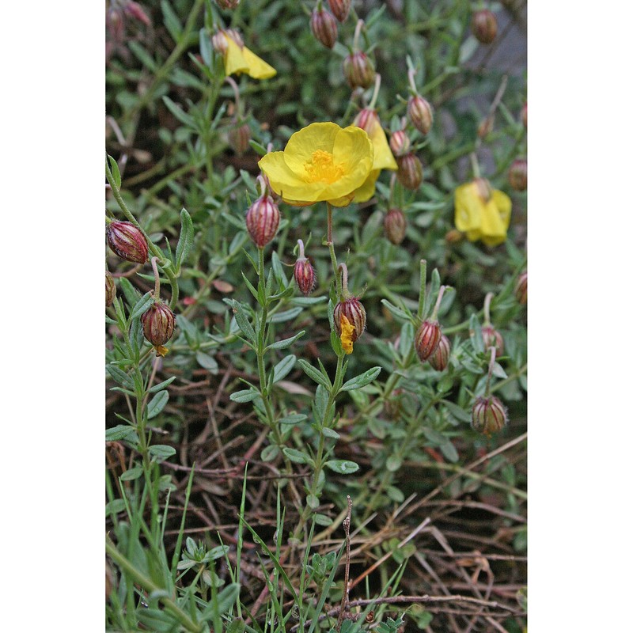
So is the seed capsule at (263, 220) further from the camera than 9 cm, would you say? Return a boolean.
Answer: True
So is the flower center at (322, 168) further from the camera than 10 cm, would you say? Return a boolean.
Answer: True
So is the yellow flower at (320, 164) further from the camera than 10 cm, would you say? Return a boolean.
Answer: True
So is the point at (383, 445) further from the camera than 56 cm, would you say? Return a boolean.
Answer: False
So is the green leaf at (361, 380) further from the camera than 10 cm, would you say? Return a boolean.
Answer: True
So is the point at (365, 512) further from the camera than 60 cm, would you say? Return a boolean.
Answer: False
